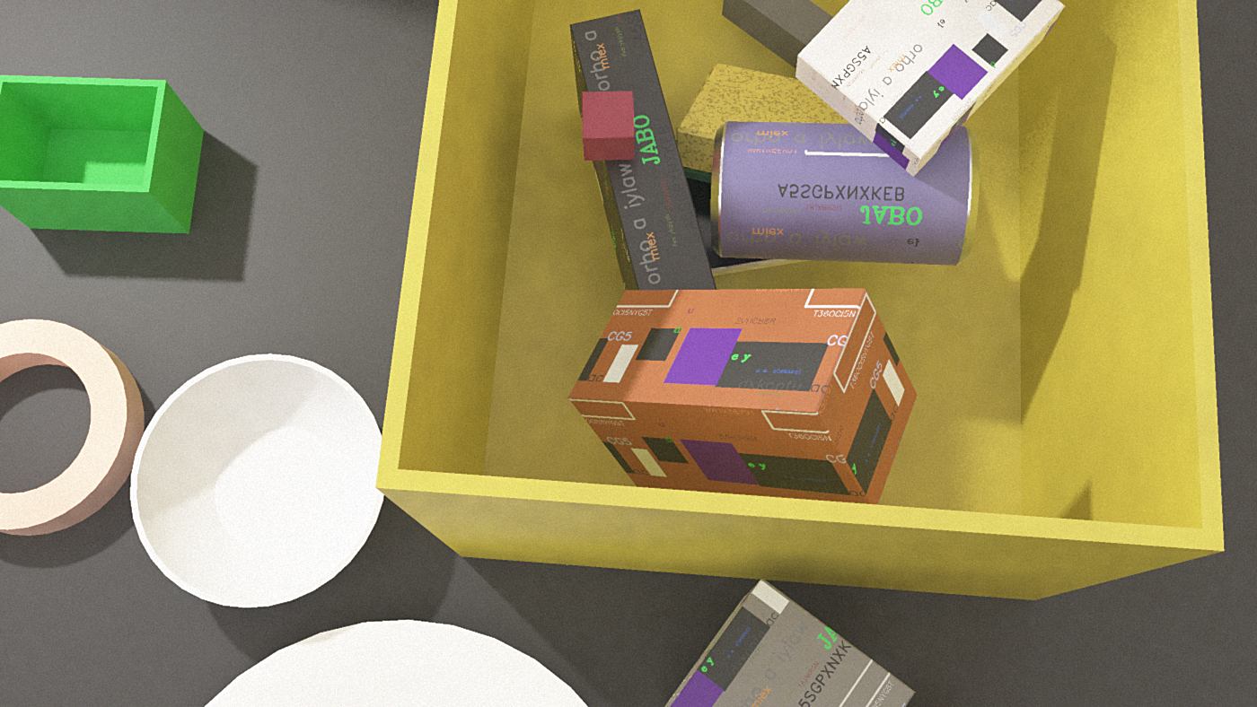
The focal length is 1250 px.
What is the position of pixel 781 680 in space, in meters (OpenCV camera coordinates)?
(0.064, 0.137, 0.524)

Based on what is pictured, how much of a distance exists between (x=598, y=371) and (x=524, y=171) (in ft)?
0.691

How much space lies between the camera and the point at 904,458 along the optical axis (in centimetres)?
66.7

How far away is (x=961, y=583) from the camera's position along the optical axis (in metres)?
0.601

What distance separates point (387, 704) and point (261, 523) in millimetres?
117

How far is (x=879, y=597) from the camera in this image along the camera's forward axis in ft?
2.134

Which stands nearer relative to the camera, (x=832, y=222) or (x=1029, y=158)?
(x=832, y=222)

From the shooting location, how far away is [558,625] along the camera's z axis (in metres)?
0.649

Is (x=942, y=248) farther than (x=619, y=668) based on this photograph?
No

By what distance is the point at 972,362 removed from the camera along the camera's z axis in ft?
2.233

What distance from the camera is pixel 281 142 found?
2.376ft

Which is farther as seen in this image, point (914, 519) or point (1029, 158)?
point (1029, 158)

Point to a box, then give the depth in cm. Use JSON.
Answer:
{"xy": [655, 170], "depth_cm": 61.2}

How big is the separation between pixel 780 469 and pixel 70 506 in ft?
1.231

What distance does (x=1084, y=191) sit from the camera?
1.948 ft

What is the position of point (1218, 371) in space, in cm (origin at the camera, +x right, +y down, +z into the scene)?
(32.2, 1.0, 68.1)

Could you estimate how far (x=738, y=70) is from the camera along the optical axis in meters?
0.695

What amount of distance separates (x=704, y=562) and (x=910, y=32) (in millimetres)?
261
